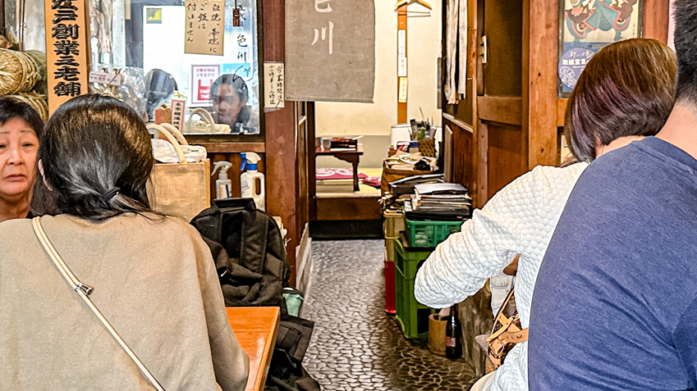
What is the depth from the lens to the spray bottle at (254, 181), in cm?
606.2
